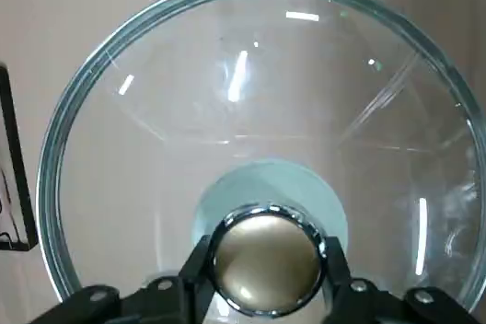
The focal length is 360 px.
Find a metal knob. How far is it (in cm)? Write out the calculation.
Position in the image: (269, 253)
Edges: (261, 316), (270, 204)
Apparent size = √((270 - 261)² + (316 - 204)²) = 112 px
Actual size ≈ 4.3 cm
Depth = focal length · actual size / apparent size = 360 · 4.3 / 112 = 13.8 cm
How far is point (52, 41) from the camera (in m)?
0.37
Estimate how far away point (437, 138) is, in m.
0.34
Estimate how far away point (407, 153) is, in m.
0.38
